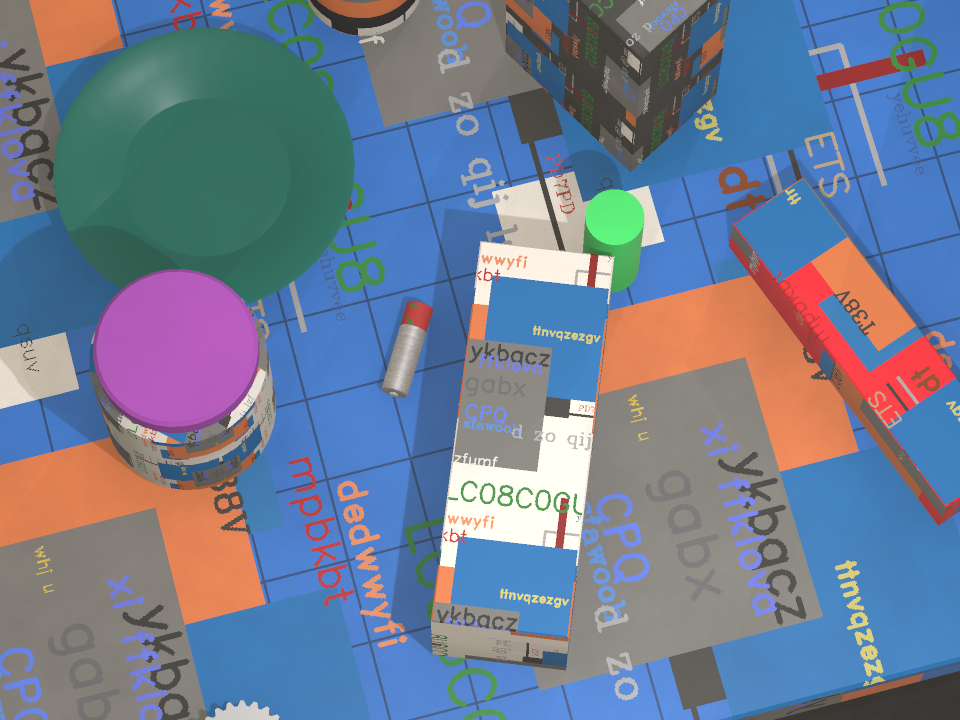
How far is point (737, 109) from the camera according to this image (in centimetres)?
210.2

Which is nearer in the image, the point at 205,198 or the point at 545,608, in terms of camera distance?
the point at 545,608

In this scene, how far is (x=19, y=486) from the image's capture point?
80.33 inches

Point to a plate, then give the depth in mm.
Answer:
(205,162), 2089 mm

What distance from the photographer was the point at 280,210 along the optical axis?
6.828 ft

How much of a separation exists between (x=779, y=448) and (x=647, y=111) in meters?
0.190

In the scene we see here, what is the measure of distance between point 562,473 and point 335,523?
0.454 ft

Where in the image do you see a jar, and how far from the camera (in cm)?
(183, 379), 194.0 cm

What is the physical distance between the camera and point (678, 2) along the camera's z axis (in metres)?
1.943

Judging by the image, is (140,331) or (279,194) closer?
(140,331)

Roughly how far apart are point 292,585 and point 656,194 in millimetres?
288

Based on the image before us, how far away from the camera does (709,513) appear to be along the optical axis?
2035 millimetres

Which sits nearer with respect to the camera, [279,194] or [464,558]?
[464,558]

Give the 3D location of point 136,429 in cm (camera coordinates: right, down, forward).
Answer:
(-17.2, 3.5, 195.1)

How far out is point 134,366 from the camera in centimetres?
194.2

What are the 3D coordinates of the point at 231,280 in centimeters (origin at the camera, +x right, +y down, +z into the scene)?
(-13.1, -4.2, 206.1)

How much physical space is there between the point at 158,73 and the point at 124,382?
22.7cm

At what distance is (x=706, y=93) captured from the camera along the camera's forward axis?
82.16 inches

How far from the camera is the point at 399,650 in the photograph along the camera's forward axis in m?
2.014
